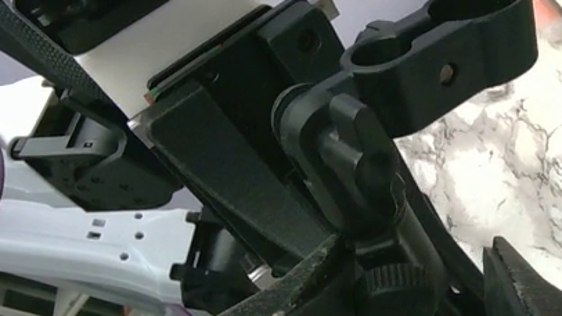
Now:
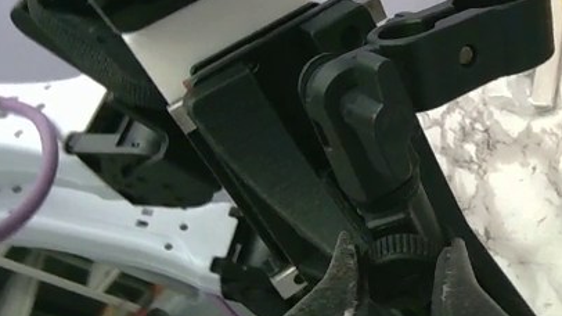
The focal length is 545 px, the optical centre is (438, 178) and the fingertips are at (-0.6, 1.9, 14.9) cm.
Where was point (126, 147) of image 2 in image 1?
[78, 148]
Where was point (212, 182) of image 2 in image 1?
[174, 182]
